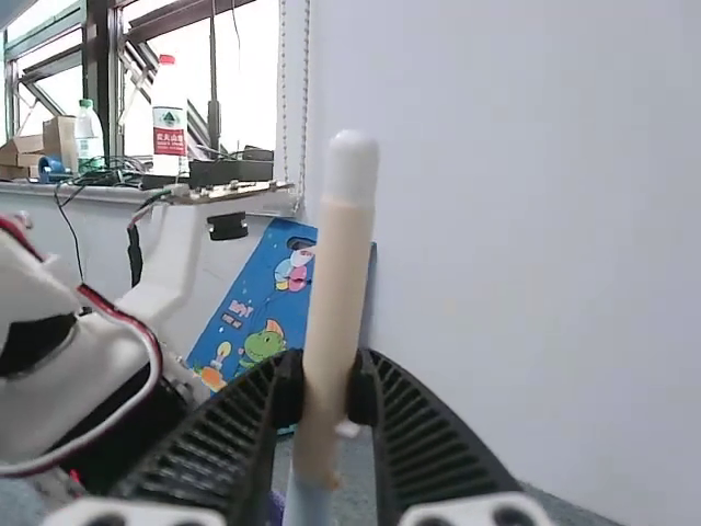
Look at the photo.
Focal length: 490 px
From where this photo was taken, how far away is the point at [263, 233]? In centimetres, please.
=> approximately 68.2 centimetres
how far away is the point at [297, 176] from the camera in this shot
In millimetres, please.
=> approximately 668 millimetres
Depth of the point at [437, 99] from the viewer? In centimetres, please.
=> approximately 53.5 centimetres
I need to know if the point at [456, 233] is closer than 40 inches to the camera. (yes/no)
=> yes
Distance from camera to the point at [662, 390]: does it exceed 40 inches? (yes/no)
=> no
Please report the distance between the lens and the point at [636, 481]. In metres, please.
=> approximately 0.438 metres
